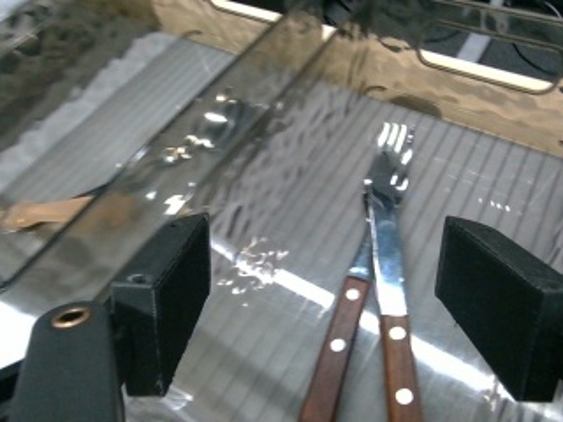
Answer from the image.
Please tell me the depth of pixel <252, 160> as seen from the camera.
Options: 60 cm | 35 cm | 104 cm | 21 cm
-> 21 cm
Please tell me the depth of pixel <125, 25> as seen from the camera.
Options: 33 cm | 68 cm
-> 33 cm
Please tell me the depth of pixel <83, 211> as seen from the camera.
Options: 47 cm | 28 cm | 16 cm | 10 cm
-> 16 cm
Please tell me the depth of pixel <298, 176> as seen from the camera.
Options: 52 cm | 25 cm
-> 25 cm
